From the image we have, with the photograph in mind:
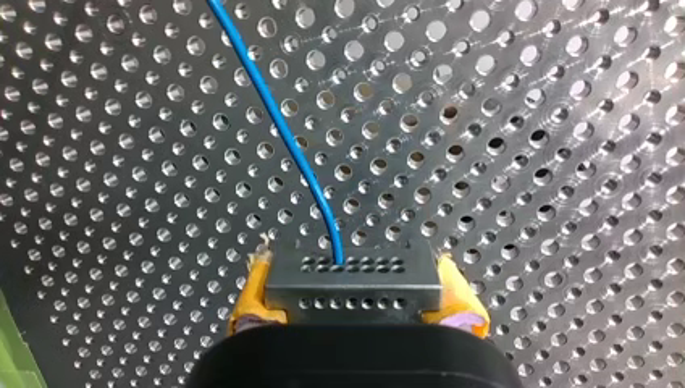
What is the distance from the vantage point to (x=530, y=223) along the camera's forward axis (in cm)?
25.8

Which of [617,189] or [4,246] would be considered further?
[4,246]

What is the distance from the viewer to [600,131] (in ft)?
0.767

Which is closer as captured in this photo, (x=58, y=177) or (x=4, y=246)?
(x=58, y=177)

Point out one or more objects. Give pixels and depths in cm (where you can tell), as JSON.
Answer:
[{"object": "blue cable", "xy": [283, 128]}, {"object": "dark connector block", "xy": [356, 293], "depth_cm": 11.3}]

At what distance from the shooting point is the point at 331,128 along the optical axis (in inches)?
10.06

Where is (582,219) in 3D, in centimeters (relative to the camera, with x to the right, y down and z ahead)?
(12.3, 0.6, 25.2)

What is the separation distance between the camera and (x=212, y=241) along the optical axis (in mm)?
299

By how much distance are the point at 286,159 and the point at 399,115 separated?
0.066 m

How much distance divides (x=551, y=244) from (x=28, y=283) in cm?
33.9

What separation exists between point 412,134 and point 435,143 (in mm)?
12

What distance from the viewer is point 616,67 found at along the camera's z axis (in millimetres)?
222

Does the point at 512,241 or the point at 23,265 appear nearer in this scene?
the point at 512,241

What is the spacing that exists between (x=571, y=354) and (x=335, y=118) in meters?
0.192

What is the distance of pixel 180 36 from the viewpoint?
25.1 cm

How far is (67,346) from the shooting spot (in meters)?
0.354

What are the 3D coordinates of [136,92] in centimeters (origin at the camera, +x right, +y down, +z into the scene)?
(-11.4, -6.3, 26.7)

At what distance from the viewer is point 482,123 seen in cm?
24.1
